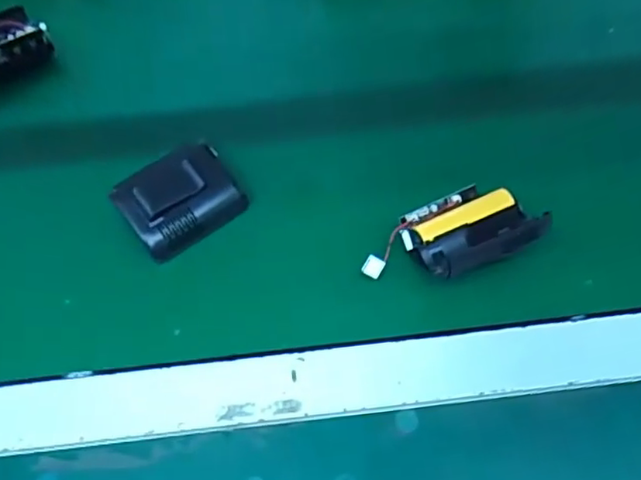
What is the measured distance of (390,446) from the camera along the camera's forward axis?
34.7 cm

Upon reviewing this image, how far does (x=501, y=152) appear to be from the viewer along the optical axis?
103.8 cm

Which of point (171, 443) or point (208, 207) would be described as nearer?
point (171, 443)

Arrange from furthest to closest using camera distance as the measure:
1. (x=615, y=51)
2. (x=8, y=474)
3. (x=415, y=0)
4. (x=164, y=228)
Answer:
(x=415, y=0) > (x=615, y=51) > (x=164, y=228) > (x=8, y=474)

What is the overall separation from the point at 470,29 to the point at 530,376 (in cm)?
83.1

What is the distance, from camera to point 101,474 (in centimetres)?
34.9

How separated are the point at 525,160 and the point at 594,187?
0.394ft

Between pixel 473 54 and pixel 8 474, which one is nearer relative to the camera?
pixel 8 474

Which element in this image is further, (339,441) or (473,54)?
(473,54)

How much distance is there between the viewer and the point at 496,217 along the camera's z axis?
0.40 m

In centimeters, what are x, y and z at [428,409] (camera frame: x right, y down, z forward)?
(6.4, 10.1, 35.4)

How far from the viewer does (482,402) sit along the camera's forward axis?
354 millimetres

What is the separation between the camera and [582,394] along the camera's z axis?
1.171 feet

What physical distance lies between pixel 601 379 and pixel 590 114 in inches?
29.11

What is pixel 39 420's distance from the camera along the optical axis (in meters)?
0.37

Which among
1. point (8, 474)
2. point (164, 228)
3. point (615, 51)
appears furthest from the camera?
point (615, 51)

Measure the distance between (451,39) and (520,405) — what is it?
33.12 inches

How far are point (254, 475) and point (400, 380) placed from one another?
0.10 meters

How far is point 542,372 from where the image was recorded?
36.3 cm

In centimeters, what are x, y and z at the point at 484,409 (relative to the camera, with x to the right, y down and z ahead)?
(9.7, 10.0, 35.3)

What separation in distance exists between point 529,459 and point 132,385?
0.24 m

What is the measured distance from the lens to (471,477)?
1.101ft

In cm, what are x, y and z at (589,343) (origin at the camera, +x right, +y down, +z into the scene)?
(16.9, 6.5, 37.2)
